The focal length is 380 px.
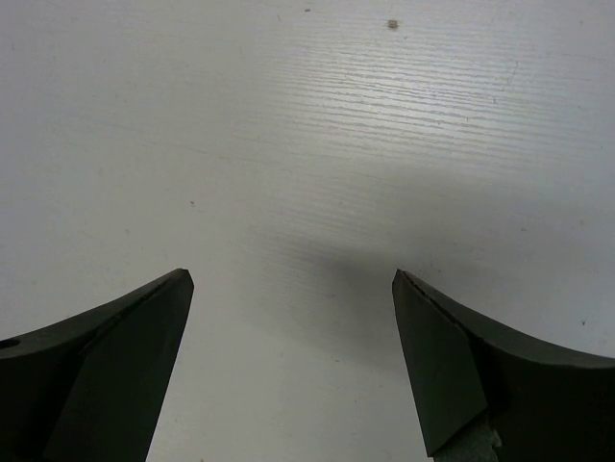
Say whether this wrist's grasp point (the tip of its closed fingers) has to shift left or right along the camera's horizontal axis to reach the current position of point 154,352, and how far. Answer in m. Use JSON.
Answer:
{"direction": "left", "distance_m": 0.040}

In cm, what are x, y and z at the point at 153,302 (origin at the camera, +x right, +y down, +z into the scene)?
(-4.7, 2.0, 11.3)

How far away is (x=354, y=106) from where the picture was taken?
0.242 metres

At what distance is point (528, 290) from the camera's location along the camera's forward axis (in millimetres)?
235

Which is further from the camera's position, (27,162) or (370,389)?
(27,162)

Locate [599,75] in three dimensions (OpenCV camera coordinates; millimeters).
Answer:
(157, -87, 201)

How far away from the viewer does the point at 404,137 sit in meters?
0.237

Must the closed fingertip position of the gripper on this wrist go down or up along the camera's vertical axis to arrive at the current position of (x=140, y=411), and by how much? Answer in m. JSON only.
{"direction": "down", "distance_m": 0.033}

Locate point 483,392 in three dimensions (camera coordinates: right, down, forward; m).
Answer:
(0.035, 0.031, 0.075)

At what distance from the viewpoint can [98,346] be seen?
0.084m

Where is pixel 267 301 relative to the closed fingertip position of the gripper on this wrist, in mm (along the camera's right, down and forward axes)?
(-25, 34, 143)

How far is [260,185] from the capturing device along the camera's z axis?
0.273 meters

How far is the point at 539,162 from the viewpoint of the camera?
218mm

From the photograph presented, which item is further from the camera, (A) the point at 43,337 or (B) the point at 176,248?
(B) the point at 176,248

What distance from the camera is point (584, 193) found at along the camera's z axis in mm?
215

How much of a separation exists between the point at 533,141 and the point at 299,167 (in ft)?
0.474

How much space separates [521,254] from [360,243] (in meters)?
0.100

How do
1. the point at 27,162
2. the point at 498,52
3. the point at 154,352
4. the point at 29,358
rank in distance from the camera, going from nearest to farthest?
1. the point at 29,358
2. the point at 154,352
3. the point at 498,52
4. the point at 27,162

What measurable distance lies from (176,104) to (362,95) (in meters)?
0.139

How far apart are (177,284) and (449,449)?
98 millimetres

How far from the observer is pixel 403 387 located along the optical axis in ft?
0.900

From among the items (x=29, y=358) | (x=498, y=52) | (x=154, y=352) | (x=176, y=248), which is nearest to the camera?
(x=29, y=358)

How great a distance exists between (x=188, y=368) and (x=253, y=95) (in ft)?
0.770

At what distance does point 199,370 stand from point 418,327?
10.30 inches

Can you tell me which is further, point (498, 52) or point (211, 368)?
point (211, 368)

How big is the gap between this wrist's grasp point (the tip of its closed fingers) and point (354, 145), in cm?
12.9

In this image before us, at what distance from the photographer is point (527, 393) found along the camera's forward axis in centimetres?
6.0
